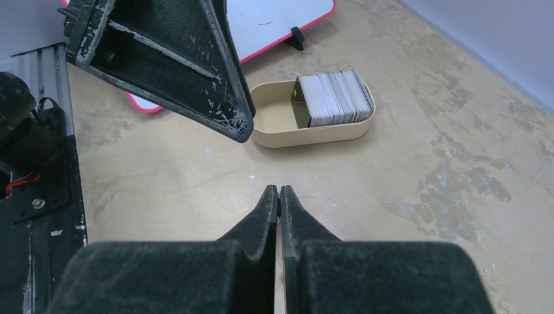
- What's the depth to the point at 447,214?
- Approximately 36.5 centimetres.
- What's the depth to the point at 142,188?
- Approximately 39.7 centimetres.
- What's the depth to the point at 76,42?
- Approximately 11.6 centimetres.
- What's the depth to the point at 231,39?
- Approximately 14.2 centimetres.
- What's the depth to the point at 77,19?
- Approximately 11.4 centimetres.
- What's the depth to the point at 135,65?
- Approximately 13.4 centimetres.
